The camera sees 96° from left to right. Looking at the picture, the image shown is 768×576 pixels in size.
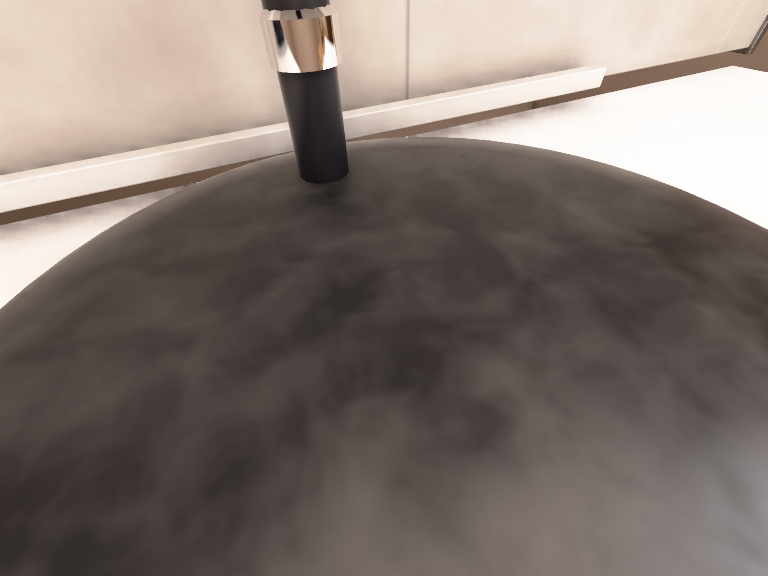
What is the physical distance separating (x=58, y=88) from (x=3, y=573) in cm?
36.2

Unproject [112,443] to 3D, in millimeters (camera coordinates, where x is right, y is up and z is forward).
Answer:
(-112, -64, 143)

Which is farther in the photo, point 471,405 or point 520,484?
point 471,405

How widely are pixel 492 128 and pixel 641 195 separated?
248 mm

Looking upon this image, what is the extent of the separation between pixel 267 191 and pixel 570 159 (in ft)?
0.88

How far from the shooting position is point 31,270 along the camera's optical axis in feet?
0.93

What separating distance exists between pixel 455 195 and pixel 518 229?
0.195ft

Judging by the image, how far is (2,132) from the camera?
0.30 m

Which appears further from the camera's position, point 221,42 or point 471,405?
point 221,42

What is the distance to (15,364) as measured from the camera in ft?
0.57

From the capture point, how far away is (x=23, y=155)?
0.32m

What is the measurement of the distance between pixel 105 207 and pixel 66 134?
6.9cm

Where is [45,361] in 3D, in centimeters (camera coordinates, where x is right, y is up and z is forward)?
(-17.0, -3.7, 17.3)

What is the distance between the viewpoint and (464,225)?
0.796ft

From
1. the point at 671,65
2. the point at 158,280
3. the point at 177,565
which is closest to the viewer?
the point at 177,565

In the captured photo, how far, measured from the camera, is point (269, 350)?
0.17 metres

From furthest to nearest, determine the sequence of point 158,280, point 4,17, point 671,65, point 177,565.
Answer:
point 671,65
point 4,17
point 158,280
point 177,565

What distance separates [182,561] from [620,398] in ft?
0.58

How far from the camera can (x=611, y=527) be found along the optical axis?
11.7 centimetres

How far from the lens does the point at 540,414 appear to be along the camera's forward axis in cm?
14.5

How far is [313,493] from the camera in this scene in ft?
0.42

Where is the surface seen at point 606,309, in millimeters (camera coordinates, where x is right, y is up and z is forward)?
(118, -11, 184)

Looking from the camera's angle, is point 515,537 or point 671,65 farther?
point 671,65
